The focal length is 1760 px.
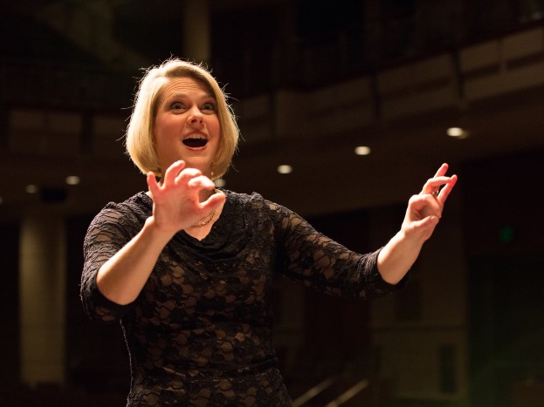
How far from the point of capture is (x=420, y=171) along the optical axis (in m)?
19.6

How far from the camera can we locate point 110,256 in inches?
104

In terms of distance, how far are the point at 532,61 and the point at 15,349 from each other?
533 inches

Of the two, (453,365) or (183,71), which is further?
(453,365)

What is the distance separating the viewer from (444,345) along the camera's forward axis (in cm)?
1907

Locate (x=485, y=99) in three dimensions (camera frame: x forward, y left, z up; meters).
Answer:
(14.90, -1.82, 0.88)

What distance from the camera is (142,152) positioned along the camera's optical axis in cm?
308

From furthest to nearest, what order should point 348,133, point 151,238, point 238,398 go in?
point 348,133
point 238,398
point 151,238

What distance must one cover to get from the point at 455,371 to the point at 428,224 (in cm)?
1635

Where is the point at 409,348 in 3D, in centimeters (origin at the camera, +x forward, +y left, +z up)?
(1938, -152, -160)

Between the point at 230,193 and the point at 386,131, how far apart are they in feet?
44.5

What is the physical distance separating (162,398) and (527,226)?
15.8 m

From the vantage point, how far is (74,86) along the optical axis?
1921cm

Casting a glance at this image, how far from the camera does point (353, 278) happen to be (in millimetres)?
2981

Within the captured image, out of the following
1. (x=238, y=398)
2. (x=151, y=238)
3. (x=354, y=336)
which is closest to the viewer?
(x=151, y=238)

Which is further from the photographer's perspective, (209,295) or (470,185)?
(470,185)

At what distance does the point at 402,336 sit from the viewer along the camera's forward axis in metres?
19.8

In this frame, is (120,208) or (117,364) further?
(117,364)

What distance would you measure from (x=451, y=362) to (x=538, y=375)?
9.54 feet

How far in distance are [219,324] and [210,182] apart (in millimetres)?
579

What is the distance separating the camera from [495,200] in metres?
18.9

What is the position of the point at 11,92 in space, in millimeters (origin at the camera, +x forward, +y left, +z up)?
(18522, 2742, 1169)

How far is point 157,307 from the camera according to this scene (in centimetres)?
282
